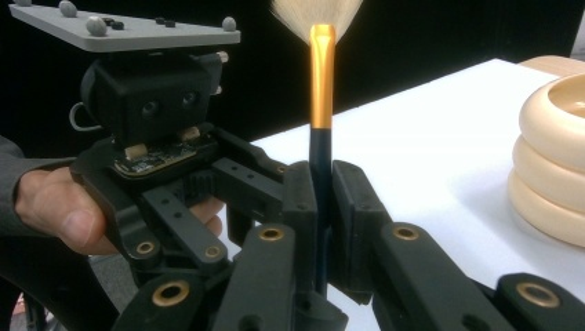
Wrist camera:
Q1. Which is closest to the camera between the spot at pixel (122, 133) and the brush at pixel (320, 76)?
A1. the brush at pixel (320, 76)

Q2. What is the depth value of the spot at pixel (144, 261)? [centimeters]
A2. 10.0 cm

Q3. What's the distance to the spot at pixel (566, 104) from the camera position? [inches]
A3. 8.7 in

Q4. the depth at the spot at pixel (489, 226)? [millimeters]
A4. 245 mm

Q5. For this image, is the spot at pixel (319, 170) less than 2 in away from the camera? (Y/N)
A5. N

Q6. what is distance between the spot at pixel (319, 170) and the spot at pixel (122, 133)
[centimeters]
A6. 9.6 cm

